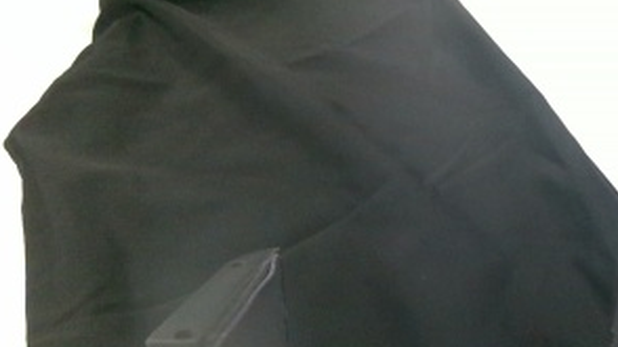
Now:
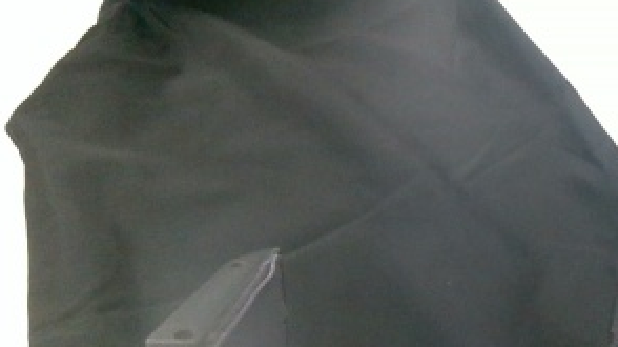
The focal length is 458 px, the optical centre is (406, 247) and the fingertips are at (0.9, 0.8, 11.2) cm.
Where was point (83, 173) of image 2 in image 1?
[79, 184]
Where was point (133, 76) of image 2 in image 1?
[127, 93]
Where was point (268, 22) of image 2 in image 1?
[254, 38]
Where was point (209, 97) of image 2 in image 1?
[199, 111]
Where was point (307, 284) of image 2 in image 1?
[291, 285]
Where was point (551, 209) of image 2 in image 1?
[521, 208]
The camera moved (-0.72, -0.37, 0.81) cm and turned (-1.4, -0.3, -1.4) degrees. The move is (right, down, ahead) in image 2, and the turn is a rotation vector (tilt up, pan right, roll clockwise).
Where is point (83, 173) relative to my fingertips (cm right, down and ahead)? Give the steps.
Match in image 1: (79, 184)
Lens distortion: small
Corrected for the turn = (79, 184) rotated by (1.4, 0.3, 1.4) degrees = (83, 165)
Parallax in y = 165 - 173 = -8 px, too small to triangulate
Depth by eye ~ 18.2 cm
Right of the camera ~ -13.0 cm
Down from the camera ~ -3.0 cm
From the fingertips = (right, down, depth) - fingertips = (-13.0, -3.0, 18.2) - (0.9, 0.8, 11.2) = (-13.9, -3.8, 7.0) cm
Would closing now pinch that exact spot? no
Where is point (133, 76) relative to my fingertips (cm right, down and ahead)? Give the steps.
Match in image 1: (127, 93)
Lens distortion: small
Corrected for the turn = (127, 93) rotated by (1.4, 0.3, 1.4) degrees = (132, 74)
Parallax in y = 74 - 76 = -2 px, too small to triangulate
Depth by eye ~ 21.3 cm
Right of the camera = (x - centre x) * depth / focal length = (133 - 406) * 21.3 / 458 = -12.7 cm
Down from the camera = (y - centre y) * depth / focal length = (76 - 247) * 21.3 / 458 = -8.0 cm
From the fingertips = (right, down, depth) - fingertips = (-12.7, -8.0, 21.3) - (0.9, 0.8, 11.2) = (-13.6, -8.8, 10.1) cm
Would closing now pinch that exact spot? no
